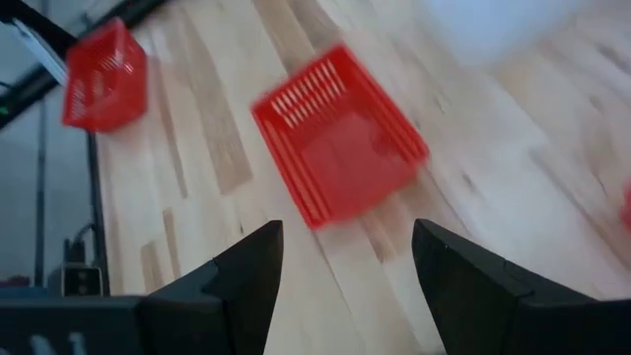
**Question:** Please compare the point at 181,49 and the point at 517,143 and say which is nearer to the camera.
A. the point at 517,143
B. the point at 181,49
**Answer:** A

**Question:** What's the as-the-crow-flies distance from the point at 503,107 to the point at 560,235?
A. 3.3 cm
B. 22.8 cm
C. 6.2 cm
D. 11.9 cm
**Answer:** D

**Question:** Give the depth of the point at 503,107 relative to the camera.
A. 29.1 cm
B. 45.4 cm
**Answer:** A

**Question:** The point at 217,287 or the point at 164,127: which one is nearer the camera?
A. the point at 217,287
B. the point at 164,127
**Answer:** A

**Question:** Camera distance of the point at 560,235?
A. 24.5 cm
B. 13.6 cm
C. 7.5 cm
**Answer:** A

